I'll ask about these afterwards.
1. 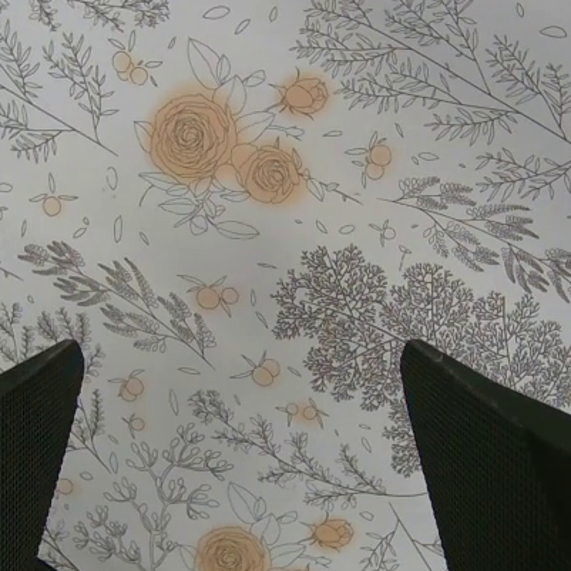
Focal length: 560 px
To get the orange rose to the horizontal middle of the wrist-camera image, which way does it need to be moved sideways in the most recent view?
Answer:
right
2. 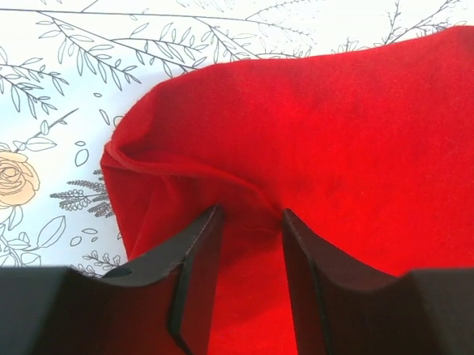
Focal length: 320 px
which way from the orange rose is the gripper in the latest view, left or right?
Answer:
right
